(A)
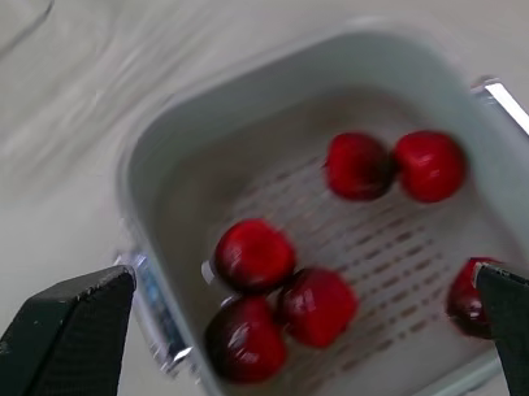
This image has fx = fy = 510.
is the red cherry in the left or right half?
Right

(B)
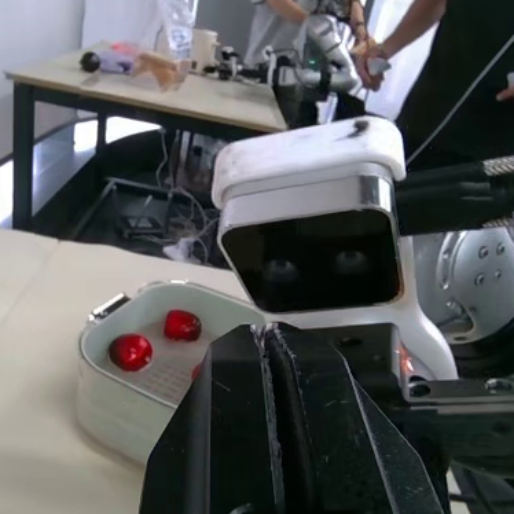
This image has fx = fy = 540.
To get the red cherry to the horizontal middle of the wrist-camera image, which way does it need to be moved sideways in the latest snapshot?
Right

